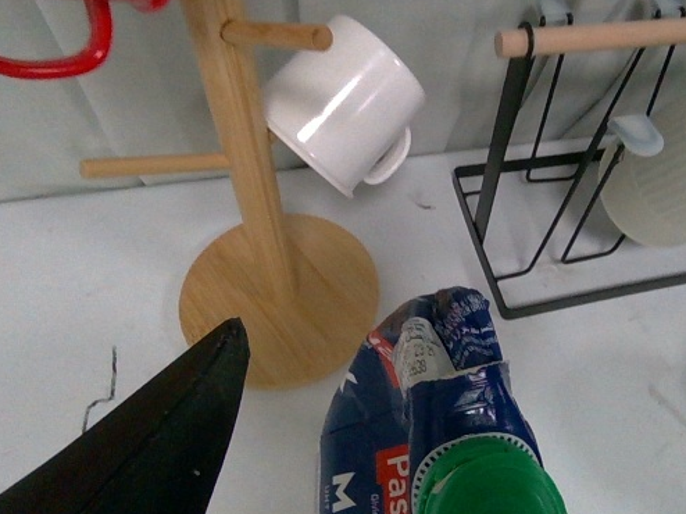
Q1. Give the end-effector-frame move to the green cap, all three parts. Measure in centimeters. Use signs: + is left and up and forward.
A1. -0.5, -3.2, -1.1

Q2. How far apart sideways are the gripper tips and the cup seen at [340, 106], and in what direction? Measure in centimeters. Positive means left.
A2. 4.3

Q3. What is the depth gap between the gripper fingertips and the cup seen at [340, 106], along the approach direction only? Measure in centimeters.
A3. 17.1

